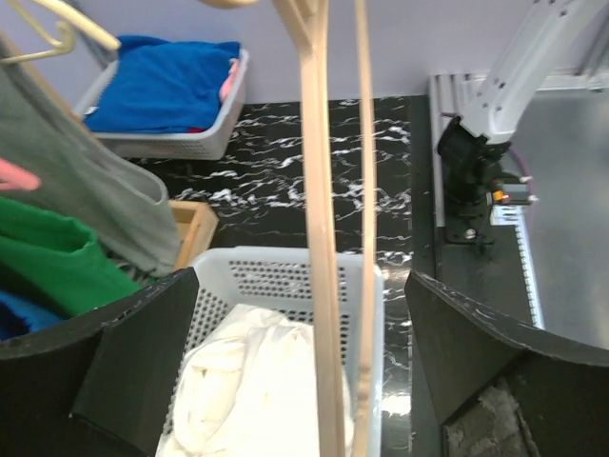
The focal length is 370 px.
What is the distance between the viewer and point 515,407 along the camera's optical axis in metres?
0.074

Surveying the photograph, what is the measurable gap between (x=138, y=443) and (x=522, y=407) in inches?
3.68

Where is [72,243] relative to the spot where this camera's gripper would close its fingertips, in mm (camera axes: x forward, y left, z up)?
(185, 210, 9)

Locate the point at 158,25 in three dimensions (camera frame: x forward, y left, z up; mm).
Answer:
(778, 313, 438)

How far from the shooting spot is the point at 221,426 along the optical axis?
0.384 metres

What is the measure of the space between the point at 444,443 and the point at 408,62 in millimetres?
793

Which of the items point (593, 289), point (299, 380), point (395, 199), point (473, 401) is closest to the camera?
point (473, 401)

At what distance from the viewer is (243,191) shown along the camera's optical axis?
70.7cm

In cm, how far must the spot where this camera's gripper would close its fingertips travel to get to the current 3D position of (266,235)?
50.0

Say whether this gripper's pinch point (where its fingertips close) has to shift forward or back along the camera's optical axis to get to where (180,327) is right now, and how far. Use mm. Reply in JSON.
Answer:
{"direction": "back", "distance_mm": 20}

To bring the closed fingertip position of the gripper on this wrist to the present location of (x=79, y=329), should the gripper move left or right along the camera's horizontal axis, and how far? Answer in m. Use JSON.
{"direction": "left", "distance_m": 0.049}

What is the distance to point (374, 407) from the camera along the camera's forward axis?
38.3 cm

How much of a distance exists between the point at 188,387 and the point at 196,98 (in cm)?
52.8

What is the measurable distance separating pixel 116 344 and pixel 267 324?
41.8 centimetres

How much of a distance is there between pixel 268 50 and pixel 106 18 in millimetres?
351

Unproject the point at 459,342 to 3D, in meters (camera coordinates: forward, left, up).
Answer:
(0.101, -0.042, -0.030)

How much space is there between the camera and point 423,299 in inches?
5.09

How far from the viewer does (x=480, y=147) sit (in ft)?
1.586

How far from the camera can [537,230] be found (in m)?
0.566

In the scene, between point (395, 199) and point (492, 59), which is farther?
point (492, 59)

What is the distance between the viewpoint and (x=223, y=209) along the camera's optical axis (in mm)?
690

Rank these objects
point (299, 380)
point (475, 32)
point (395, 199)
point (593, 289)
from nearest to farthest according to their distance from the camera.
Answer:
point (299, 380), point (593, 289), point (395, 199), point (475, 32)

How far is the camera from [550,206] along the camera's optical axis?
0.584 meters

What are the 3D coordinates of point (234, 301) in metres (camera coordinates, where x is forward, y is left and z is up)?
(0.573, 0.110, -0.107)

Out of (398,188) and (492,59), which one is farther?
(492,59)

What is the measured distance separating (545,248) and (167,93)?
717mm
